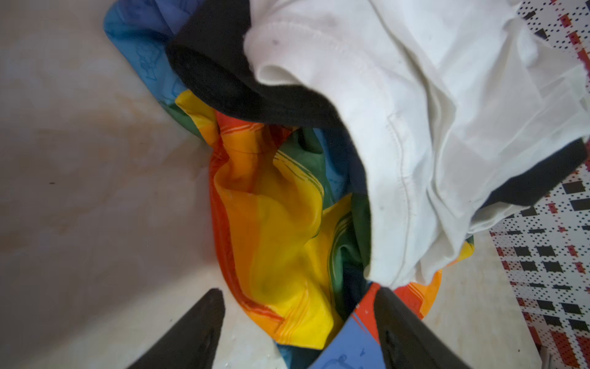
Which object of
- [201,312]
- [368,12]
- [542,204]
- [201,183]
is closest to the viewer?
[201,312]

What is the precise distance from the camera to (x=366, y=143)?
0.10 m

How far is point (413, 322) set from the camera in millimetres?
71

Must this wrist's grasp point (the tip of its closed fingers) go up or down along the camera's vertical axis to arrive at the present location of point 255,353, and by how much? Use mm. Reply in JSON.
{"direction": "down", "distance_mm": 66}

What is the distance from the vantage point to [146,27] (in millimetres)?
127

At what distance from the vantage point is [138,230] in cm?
13.2

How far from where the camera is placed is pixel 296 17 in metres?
0.09

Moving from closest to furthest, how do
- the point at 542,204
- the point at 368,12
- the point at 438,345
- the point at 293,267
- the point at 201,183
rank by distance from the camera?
the point at 438,345
the point at 368,12
the point at 293,267
the point at 201,183
the point at 542,204

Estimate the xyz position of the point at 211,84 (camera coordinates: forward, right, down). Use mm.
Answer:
(116, -49, -51)

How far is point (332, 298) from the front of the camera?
0.17 metres

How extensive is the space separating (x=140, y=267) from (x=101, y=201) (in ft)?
0.15

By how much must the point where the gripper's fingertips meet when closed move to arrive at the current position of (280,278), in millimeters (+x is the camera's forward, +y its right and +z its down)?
(35, -11, 5)

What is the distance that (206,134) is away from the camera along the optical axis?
15.2 centimetres

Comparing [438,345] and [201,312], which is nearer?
[438,345]

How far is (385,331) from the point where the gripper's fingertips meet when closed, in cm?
3.7

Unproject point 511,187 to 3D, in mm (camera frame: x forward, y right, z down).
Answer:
(171, 176, 4)

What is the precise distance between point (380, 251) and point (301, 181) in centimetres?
6.7

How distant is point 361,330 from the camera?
156 millimetres

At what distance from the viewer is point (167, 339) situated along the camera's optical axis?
2.62 inches

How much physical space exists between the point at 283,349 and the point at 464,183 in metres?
0.17

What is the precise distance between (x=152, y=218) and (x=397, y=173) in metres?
0.16

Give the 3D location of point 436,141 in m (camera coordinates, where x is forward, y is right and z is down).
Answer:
(0.121, 0.080, -0.022)

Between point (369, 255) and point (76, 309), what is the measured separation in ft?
0.58

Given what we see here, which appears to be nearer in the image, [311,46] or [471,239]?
[311,46]

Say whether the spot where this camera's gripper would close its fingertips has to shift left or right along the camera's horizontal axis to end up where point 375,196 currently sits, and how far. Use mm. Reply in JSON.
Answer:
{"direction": "right", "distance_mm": 45}

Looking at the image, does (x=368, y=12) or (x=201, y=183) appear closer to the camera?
(x=368, y=12)
